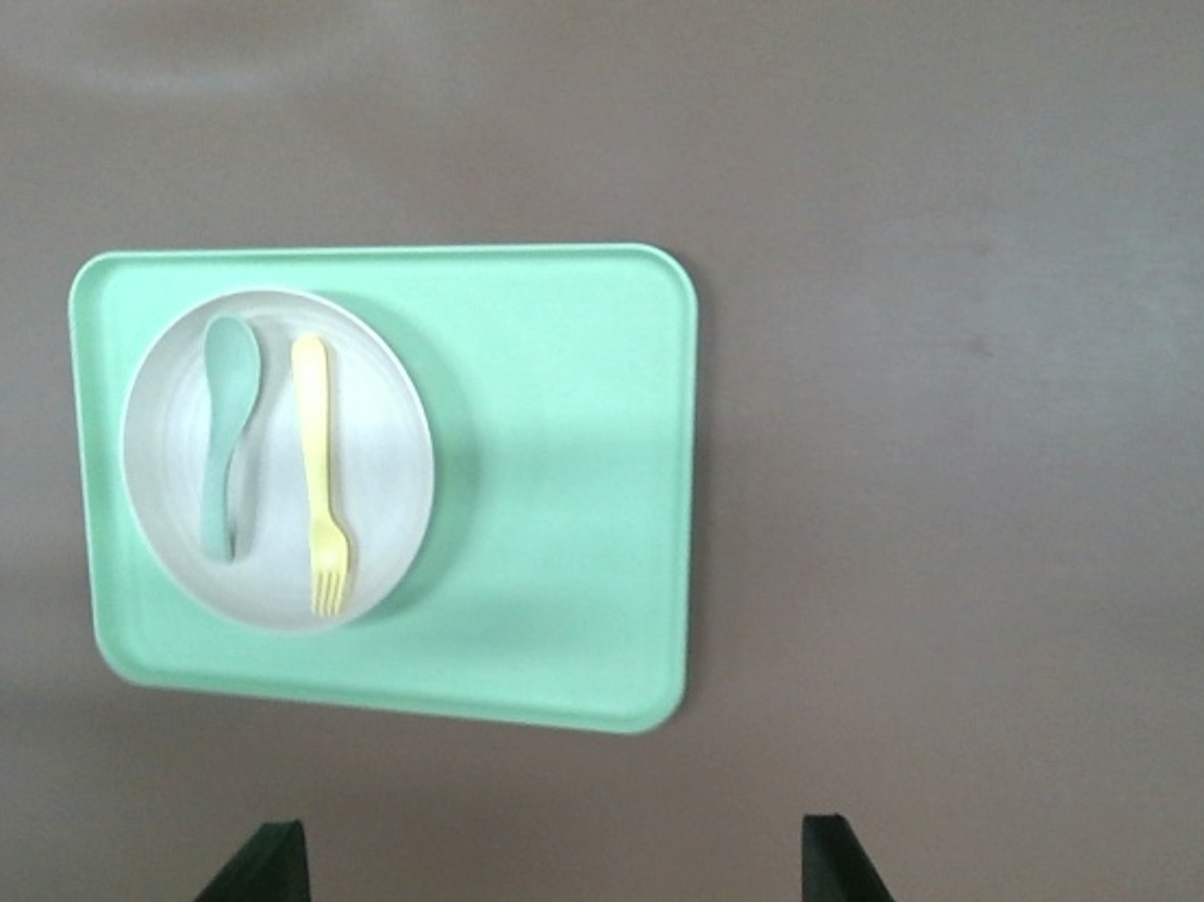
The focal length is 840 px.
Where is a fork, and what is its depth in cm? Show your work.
Pixel: (329, 542)
Opposite edges: (310, 333), (333, 617)
Apparent span = √((333 - 310)² + (617 - 333)²) = 285 px
Actual span ≈ 16.6 cm
Depth = focal length × actual span / apparent span = 840 × 16.6 / 285 = 48.9 cm
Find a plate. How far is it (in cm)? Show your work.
Pixel: (381, 440)
Opposite edges: (278, 290), (278, 629)
Apparent span = 629 - 290 = 339 px
Actual span ≈ 19.8 cm
Depth = focal length × actual span / apparent span = 840 × 19.8 / 339 = 49.1 cm
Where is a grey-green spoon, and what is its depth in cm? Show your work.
Pixel: (231, 346)
Opposite edges: (228, 559), (234, 316)
Apparent span = √((234 - 228)² + (559 - 316)²) = 243 px
Actual span ≈ 14.4 cm
Depth = focal length × actual span / apparent span = 840 × 14.4 / 243 = 49.8 cm
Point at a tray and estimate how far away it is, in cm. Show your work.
Pixel: (535, 609)
Opposite edges: (382, 248), (382, 707)
Apparent span = 707 - 248 = 459 px
Actual span ≈ 26.9 cm
Depth = focal length × actual span / apparent span = 840 × 26.9 / 459 = 49.2 cm
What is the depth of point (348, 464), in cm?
48.9
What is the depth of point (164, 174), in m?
0.488
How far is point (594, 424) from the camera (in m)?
0.459
